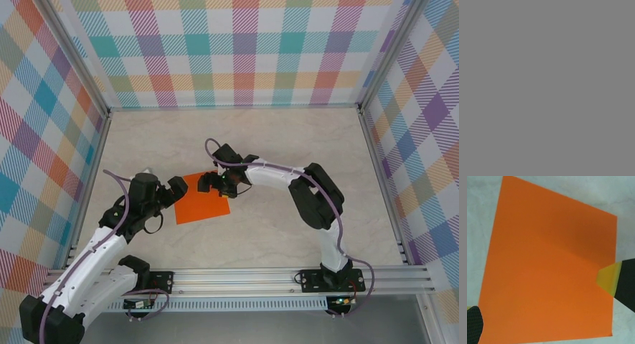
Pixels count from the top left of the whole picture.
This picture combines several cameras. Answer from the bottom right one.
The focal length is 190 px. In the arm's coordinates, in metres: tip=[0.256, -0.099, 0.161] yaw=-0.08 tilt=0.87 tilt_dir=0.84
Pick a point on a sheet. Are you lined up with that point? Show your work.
Sheet: pixel (547, 267)
Where the gripper would land if it went straight down: (495, 297)
Gap right in the image: about 0.061 m
Gap up in the image: about 0.036 m
Image right, in the arm's axes = (cos(yaw), sin(yaw)) = (cos(-0.08), sin(-0.08)) = (0.997, -0.080)
Image up, in the arm's axes = (-sin(yaw), cos(yaw)) = (0.080, 0.997)
Move = gap right * image right + gap up * image up = 0.061 * (0.997, -0.080) + 0.036 * (0.080, 0.997) = (0.064, 0.031) m
New position = tip + move = (0.256, -0.099) + (0.064, 0.031) = (0.320, -0.068) m
Distance to move = sqrt(0.064^2 + 0.031^2) = 0.071 m
Lined up (within 0.02 m)? 0.071 >= 0.02, so no
